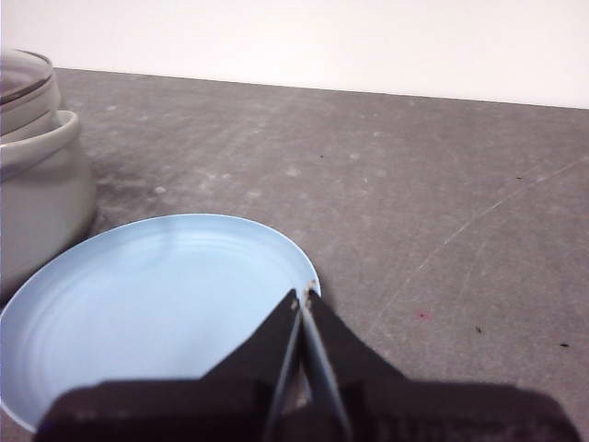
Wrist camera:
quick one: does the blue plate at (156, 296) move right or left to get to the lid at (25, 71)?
Left
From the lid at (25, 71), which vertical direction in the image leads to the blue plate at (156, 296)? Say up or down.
Down
